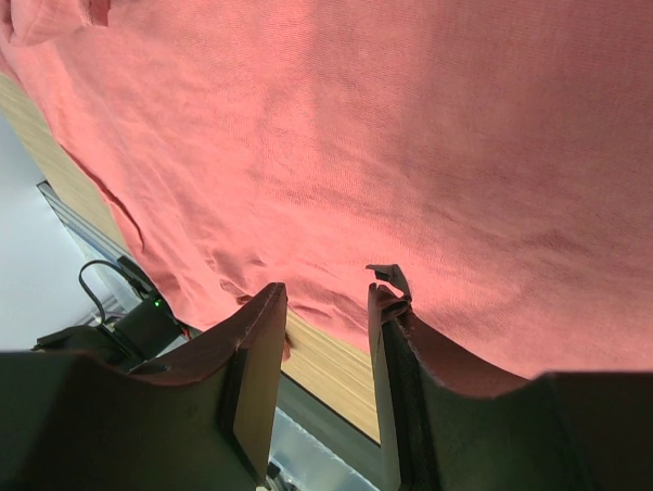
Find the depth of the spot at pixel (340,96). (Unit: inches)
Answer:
5.7 inches
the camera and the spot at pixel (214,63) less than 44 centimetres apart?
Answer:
Yes
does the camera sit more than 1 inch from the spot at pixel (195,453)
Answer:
Yes
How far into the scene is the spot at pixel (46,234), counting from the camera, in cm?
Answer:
69.1 centimetres
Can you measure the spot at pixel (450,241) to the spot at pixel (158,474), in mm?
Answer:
122 millimetres
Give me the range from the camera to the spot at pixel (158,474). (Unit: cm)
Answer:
5.3 centimetres
